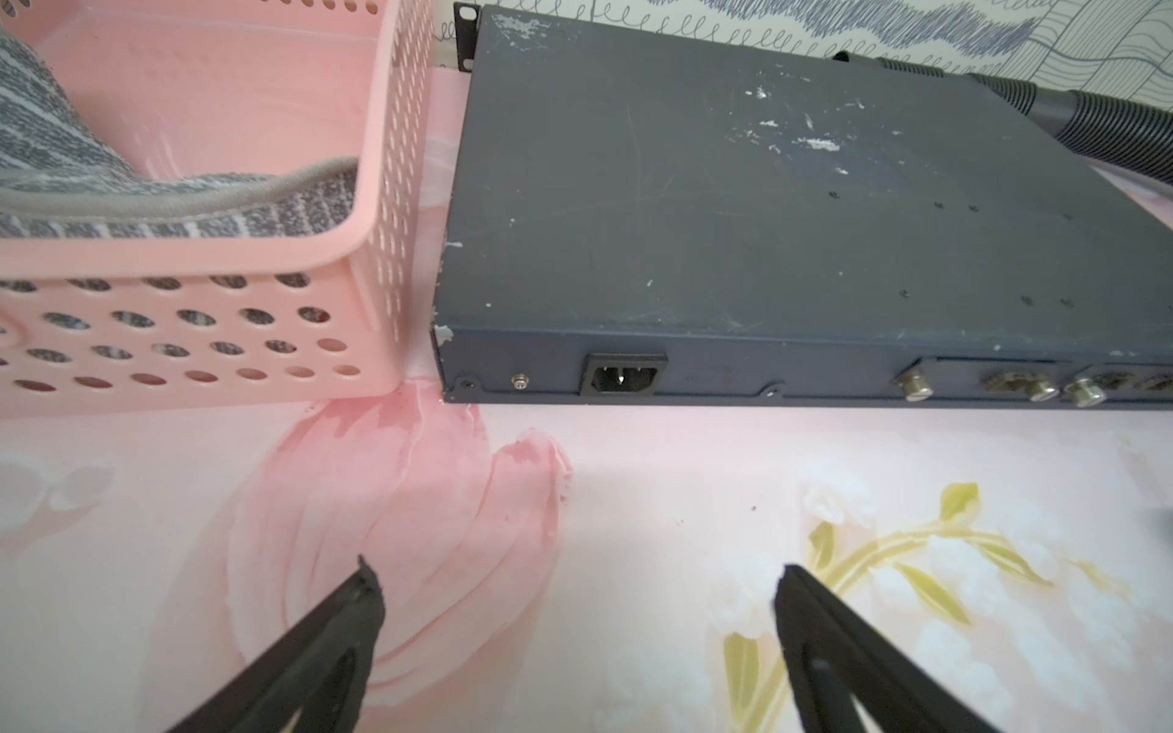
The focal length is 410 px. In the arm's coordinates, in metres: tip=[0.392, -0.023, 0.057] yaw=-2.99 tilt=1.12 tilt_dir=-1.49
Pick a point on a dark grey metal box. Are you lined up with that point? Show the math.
Dark grey metal box: at (796, 227)
Spot straight below the gripper: (559, 620)
Gap right in the image ≈ 0.107 m
Gap up in the image ≈ 0.151 m
Image right, in the arm's axes = (cos(yaw), sin(yaw)) = (cos(-2.99), sin(-2.99)) = (-0.989, -0.151)
Image up, in the arm's axes = (-sin(yaw), cos(yaw)) = (0.151, -0.989)
Move = gap right × image right + gap up × image up = 0.107 × (-0.989, -0.151) + 0.151 × (0.151, -0.989) = (-0.083, -0.165) m
Target = tip + move = (0.392, -0.023) + (-0.083, -0.165) = (0.309, -0.188) m
Length of the move = √((-0.083)² + (-0.165)²) = 0.185 m
Lined up (within 0.02 m)? 0.185 ≥ 0.02, so no
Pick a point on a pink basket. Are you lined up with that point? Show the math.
Pink basket: at (209, 85)
Spot straight below the gripper: (559, 620)
Gap right in the image ≈ -0.235 m
Gap up in the image ≈ 0.273 m
Image right, in the arm's axes = (cos(yaw), sin(yaw)) = (cos(-2.99), sin(-2.99)) = (-0.989, -0.151)
Image up, in the arm's axes = (-sin(yaw), cos(yaw)) = (0.151, -0.989)
Move = gap right × image right + gap up × image up = -0.235 × (-0.989, -0.151) + 0.273 × (0.151, -0.989) = (0.274, -0.235) m
Target = tip + move = (0.392, -0.023) + (0.274, -0.235) = (0.666, -0.258) m
Length of the move = √(0.274² + (-0.235)²) = 0.361 m
Lined up (within 0.02 m)? 0.361 ≥ 0.02, so no
